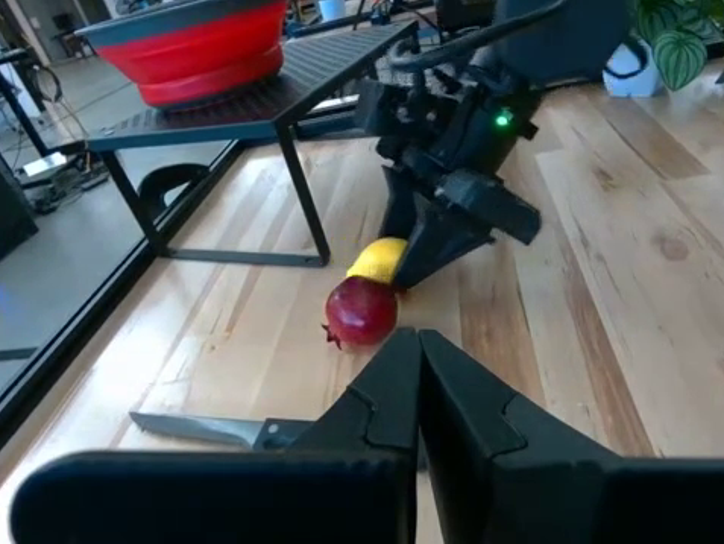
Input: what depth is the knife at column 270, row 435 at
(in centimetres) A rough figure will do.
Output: The depth is 28cm.
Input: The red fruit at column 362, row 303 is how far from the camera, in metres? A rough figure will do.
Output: It's about 0.32m away.
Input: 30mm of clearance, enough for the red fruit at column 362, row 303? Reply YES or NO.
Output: NO.
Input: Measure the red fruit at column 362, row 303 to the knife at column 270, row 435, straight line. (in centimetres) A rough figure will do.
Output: I get 10cm.
